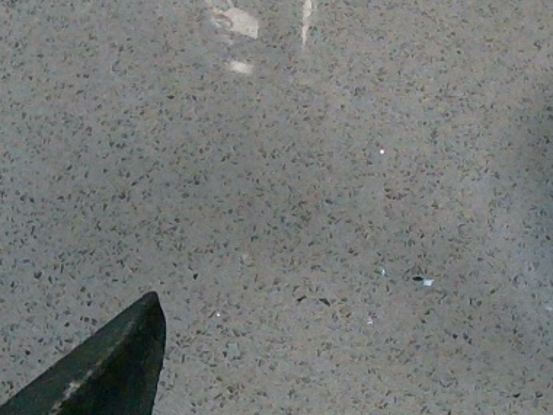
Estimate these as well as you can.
Seen from the camera, the surface at (315, 345) lies at a depth of 25.2 centimetres.
From where the picture was taken, the surface at (414, 257) is about 26.5 centimetres away.
The depth of the surface at (325, 125) is 29.2 centimetres.
